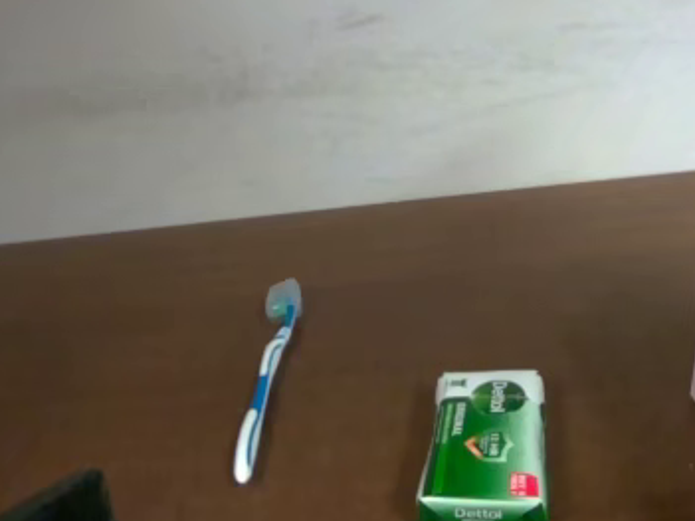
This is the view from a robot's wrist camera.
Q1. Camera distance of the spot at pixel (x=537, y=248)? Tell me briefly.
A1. The spot at pixel (x=537, y=248) sits 500 mm from the camera.

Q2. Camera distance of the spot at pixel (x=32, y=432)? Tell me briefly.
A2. The spot at pixel (x=32, y=432) sits 406 mm from the camera.

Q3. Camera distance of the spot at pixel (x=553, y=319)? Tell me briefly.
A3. The spot at pixel (x=553, y=319) sits 413 mm from the camera.

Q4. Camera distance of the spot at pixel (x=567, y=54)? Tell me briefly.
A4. The spot at pixel (x=567, y=54) sits 547 mm from the camera.

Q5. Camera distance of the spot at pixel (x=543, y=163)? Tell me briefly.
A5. The spot at pixel (x=543, y=163) sits 595 mm from the camera.

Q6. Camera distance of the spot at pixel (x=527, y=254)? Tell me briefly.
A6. The spot at pixel (x=527, y=254) sits 496 mm from the camera.

